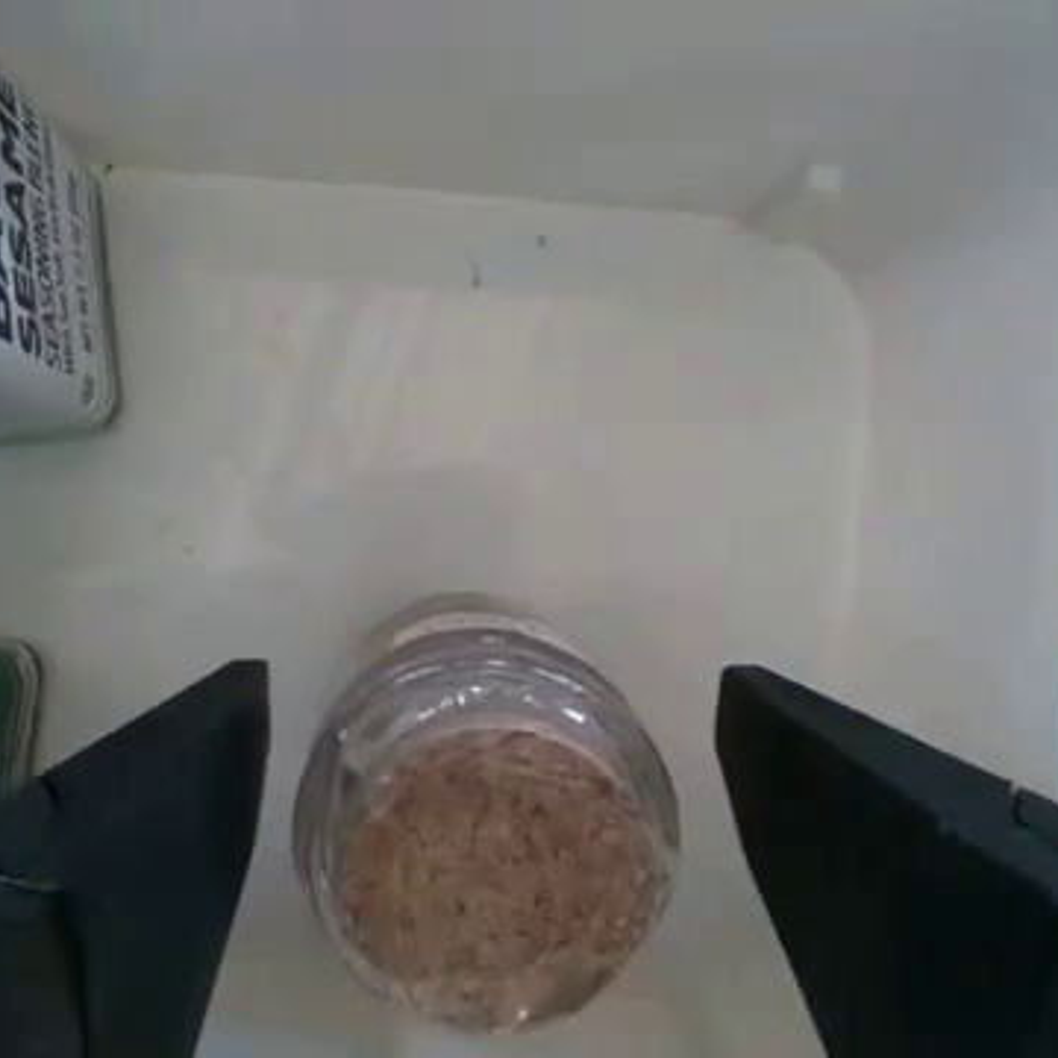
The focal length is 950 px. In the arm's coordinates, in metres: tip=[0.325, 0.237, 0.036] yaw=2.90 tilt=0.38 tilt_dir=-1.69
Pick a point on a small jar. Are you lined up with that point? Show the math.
Small jar: at (489, 818)
Going straight down, the gripper lands at: (490, 703)
Offset right in the picture ~ -0.001 m
Offset up in the picture ~ -0.008 m
Picture right, in the arm's axes = (cos(yaw), sin(yaw)) = (cos(2.90), sin(2.90)) = (-0.971, 0.239)
Picture up, in the arm's axes = (-sin(yaw), cos(yaw)) = (-0.239, -0.971)
Move = offset right * picture right + offset up * picture up = -0.001 * (-0.971, 0.239) + (-0.008) * (-0.239, -0.971) = (0.003, 0.008) m
Target = tip + move = (0.325, 0.237) + (0.003, 0.008) = (0.328, 0.245) m
Distance to move = sqrt(0.003**2 + 0.008**2) = 0.009 m
Lined up (within 0.02 m)? 0.009 < 0.02, so yes
